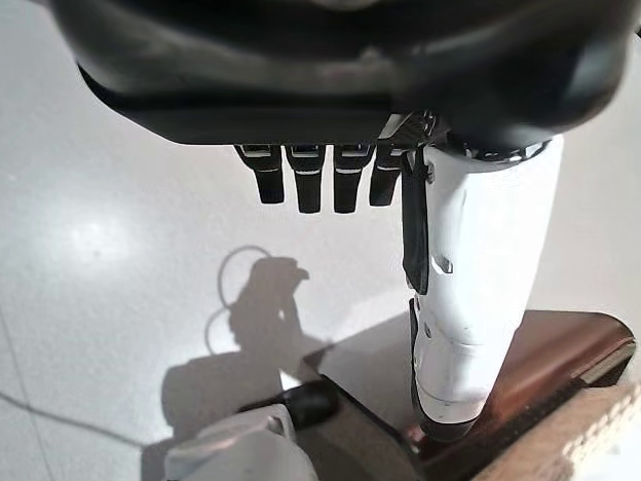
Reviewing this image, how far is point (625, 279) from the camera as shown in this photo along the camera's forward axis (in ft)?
2.442

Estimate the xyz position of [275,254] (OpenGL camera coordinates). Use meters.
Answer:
(-0.084, -0.026, -0.637)

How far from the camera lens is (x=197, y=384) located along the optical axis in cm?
55.6

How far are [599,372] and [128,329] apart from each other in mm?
631

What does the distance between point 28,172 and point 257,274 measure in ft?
1.392

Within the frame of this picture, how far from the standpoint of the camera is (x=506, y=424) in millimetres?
291

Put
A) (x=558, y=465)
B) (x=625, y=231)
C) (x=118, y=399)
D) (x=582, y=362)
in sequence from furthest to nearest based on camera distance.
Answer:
(x=625, y=231)
(x=118, y=399)
(x=582, y=362)
(x=558, y=465)

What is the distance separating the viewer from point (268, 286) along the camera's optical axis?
0.620 m

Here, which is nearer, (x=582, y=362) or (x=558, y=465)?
(x=558, y=465)

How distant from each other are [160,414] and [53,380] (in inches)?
6.42

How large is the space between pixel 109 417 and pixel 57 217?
1.098ft

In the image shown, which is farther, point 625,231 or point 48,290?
point 625,231

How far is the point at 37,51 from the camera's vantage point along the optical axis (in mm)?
639

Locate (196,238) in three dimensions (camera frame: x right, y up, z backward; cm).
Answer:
(-22.4, 0.3, -61.5)

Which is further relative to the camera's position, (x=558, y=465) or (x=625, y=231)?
(x=625, y=231)

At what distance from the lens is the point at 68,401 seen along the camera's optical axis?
0.513 meters

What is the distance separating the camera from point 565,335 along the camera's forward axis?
1.160 feet

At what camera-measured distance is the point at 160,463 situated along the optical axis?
1.700 ft

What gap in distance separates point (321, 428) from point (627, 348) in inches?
17.35

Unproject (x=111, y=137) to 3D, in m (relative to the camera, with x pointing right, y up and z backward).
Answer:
(-0.389, 0.193, -0.631)

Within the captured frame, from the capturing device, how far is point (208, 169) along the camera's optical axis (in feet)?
2.142

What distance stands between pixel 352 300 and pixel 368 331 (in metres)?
0.064

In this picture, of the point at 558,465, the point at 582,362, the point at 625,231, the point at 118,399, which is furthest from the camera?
the point at 625,231
